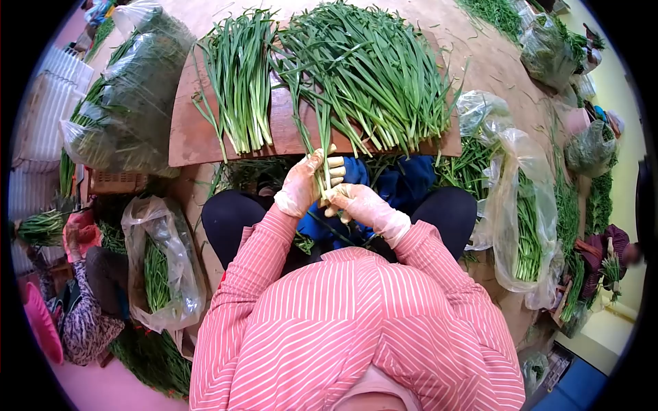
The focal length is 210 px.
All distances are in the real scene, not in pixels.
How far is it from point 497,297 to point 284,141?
1376 mm

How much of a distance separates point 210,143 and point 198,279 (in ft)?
2.07

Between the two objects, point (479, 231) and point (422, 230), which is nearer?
point (422, 230)

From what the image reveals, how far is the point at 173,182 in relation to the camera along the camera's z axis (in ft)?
2.57

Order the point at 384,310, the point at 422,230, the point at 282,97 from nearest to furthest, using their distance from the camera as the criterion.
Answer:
the point at 384,310, the point at 422,230, the point at 282,97

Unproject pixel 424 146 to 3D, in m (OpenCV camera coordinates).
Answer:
(0.230, -0.153, 0.467)

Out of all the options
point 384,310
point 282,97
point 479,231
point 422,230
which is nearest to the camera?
point 384,310

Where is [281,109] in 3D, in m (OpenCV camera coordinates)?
(-0.114, -0.226, 0.433)

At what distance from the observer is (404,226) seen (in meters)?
0.33

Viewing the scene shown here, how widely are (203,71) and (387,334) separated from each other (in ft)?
2.25

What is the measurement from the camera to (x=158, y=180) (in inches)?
30.41

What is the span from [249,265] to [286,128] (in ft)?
0.99

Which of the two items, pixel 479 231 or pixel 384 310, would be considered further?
pixel 479 231

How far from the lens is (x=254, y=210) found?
1.284 feet

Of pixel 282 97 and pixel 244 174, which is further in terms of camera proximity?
pixel 244 174

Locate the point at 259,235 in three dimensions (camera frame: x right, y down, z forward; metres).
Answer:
(-0.115, 0.043, 0.319)

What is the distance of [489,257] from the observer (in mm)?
848

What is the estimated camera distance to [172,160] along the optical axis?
0.42 metres

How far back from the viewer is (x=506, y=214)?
1.917 ft

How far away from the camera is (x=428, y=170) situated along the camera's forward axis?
25.09 inches

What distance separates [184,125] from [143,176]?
0.70 m

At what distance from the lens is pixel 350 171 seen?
46.6 cm

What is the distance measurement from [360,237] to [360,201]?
0.22m
